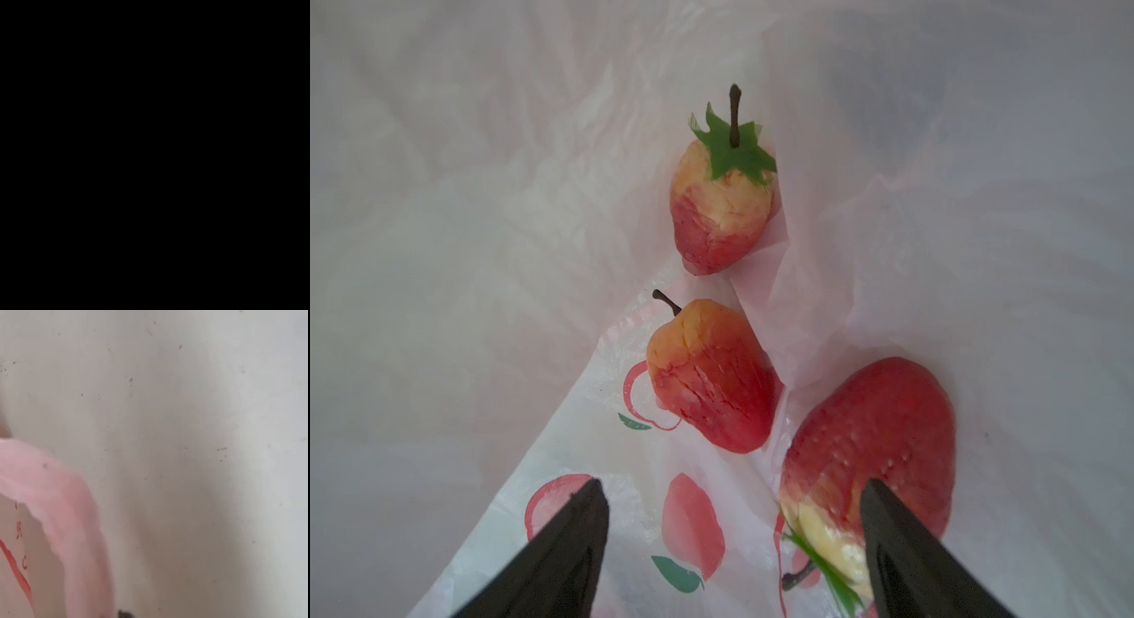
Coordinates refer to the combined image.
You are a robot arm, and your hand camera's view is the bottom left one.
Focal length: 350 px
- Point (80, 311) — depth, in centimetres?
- 20.8 centimetres
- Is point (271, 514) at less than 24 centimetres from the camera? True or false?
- true
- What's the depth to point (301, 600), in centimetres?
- 17.0 centimetres
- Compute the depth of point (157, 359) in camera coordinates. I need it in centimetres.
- 18.8 centimetres
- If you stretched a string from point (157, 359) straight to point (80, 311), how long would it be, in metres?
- 0.062 metres
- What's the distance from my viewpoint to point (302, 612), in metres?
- 0.170 metres
